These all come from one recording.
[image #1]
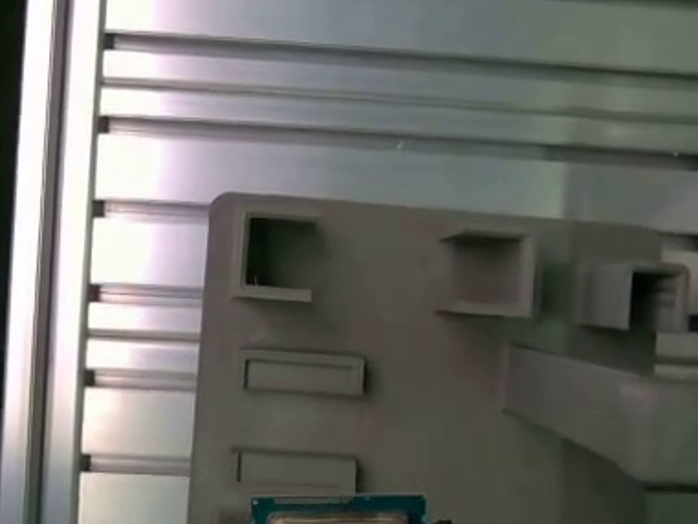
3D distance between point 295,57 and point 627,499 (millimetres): 266
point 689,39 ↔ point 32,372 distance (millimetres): 359
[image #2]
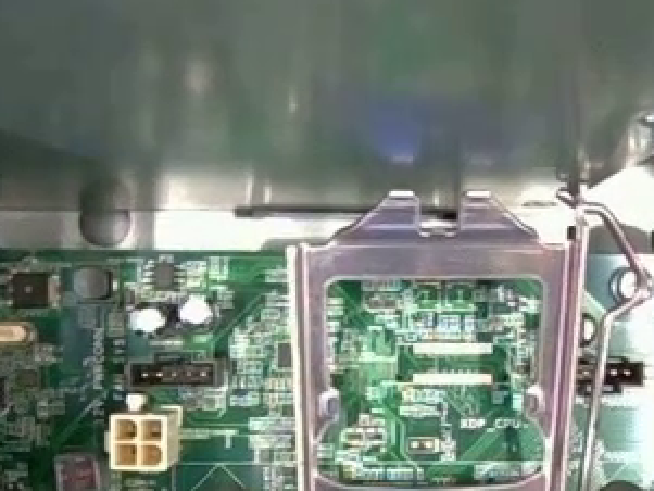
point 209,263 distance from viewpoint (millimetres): 163
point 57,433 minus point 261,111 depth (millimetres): 61
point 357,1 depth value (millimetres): 68
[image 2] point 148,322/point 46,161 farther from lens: point 148,322
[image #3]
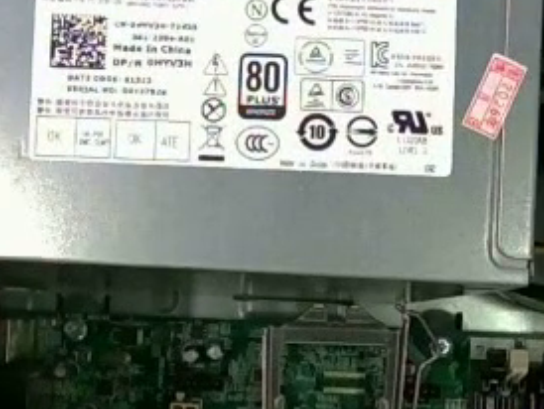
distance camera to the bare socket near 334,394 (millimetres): 279
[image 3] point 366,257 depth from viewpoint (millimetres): 145
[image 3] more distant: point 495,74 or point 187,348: point 187,348
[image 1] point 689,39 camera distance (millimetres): 373
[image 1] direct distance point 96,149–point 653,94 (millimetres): 274
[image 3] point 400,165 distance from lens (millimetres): 146
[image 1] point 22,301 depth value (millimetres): 327
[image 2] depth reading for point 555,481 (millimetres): 150
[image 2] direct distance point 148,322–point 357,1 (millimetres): 94
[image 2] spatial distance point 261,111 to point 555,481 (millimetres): 91
